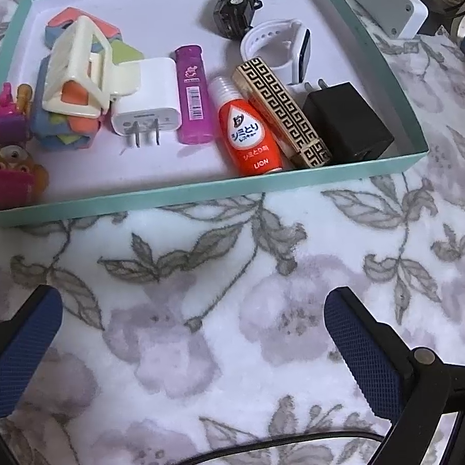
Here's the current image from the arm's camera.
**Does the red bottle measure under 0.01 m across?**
No

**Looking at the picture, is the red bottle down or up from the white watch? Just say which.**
Down

